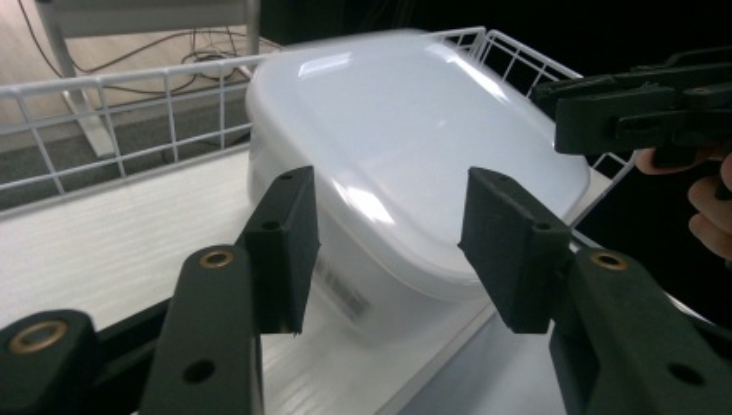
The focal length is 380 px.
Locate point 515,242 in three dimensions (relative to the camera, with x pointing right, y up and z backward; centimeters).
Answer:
(3.5, -0.8, -8.8)

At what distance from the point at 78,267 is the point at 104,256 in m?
0.021

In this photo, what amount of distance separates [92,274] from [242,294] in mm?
362

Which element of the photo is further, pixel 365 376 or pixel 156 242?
pixel 156 242

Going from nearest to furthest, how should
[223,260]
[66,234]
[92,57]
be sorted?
1. [223,260]
2. [66,234]
3. [92,57]

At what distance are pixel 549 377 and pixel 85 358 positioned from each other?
42.4 centimetres

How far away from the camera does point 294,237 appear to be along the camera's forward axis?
0.294 ft

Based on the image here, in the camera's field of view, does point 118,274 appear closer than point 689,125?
No

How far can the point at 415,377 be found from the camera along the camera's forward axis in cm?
33.4

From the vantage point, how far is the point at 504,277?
9.3 cm

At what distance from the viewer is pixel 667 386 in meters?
0.049

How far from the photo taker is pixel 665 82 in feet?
0.563

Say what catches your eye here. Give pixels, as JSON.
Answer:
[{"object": "tub", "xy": [406, 130]}]

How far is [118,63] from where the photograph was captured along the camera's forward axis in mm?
1683

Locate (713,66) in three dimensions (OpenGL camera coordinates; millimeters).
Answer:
(155, 63, -166)

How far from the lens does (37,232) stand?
0.357 meters

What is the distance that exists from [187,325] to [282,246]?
0.092 ft

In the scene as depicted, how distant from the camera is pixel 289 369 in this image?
1.030ft
